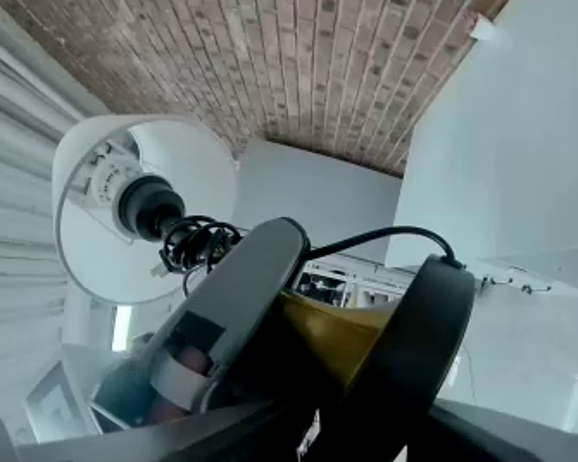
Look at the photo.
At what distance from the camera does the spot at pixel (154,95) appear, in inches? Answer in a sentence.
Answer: Seen from the camera, the spot at pixel (154,95) lies at a depth of 53.1 inches.
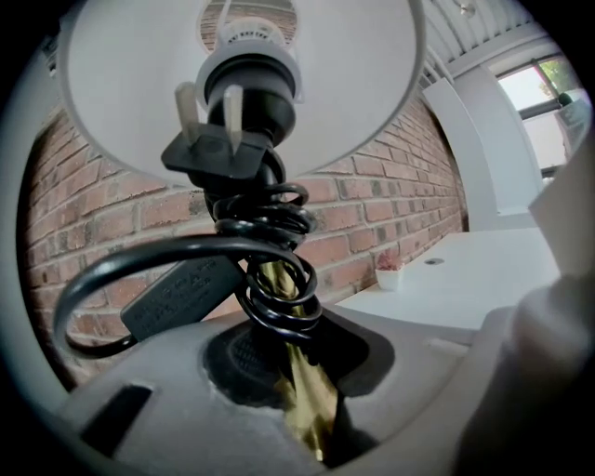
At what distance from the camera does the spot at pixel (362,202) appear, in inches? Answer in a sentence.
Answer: Seen from the camera, the spot at pixel (362,202) lies at a depth of 11.8 inches.
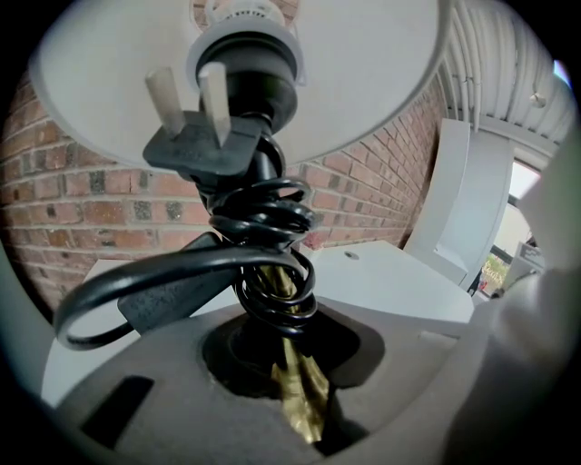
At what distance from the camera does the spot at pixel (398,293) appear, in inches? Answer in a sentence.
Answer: Seen from the camera, the spot at pixel (398,293) lies at a depth of 13.0 inches.
